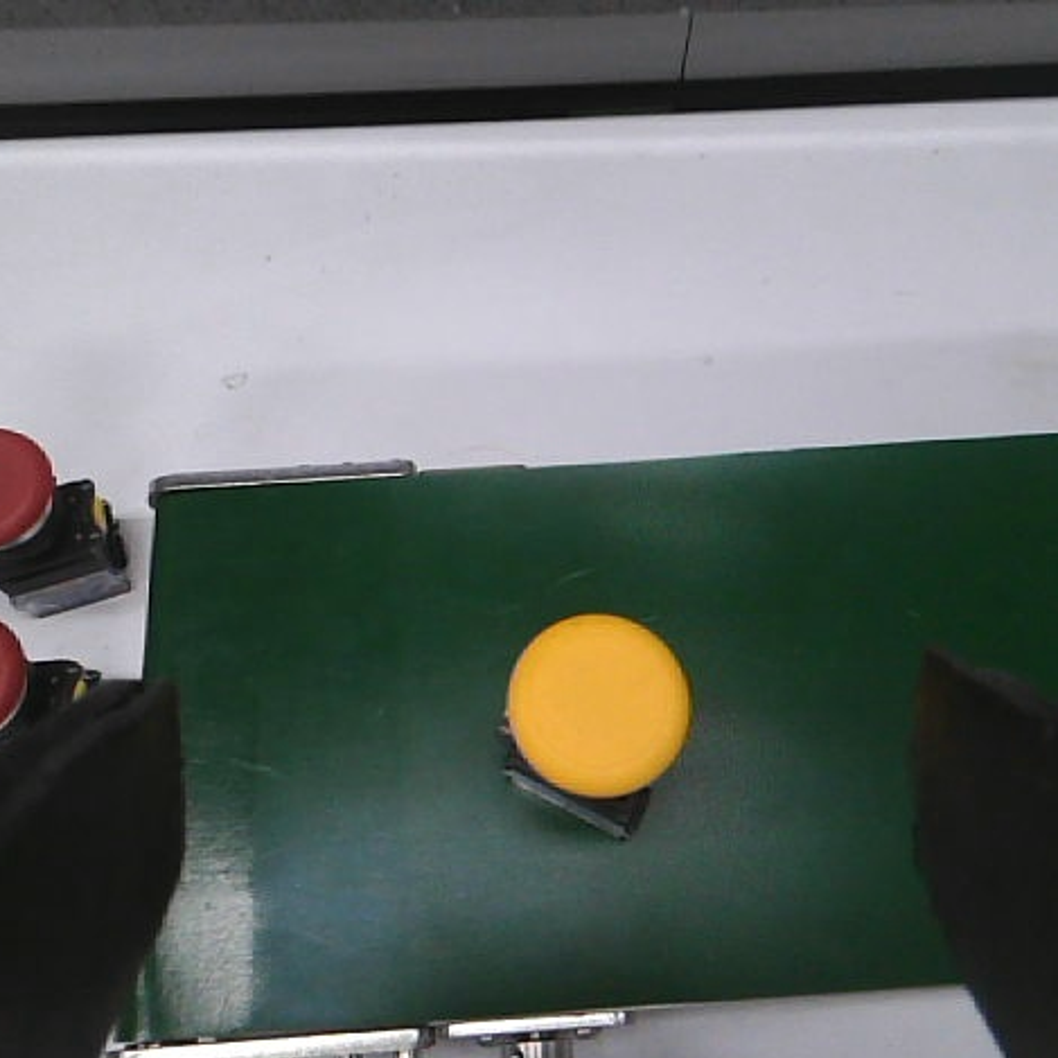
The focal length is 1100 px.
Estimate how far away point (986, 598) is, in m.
0.313
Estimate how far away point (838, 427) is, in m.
0.409
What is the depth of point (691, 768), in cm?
29.5
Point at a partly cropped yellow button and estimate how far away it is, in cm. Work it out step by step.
Pixel: (598, 698)
Endpoints: (532, 640), (663, 770)
Span in pixels = √((663 − 532)² + (770 − 640)²) = 185 px
True span ≈ 3.9 cm
Depth = focal length × true span / span in pixels = 1100 × 3.9 / 185 = 23.2 cm
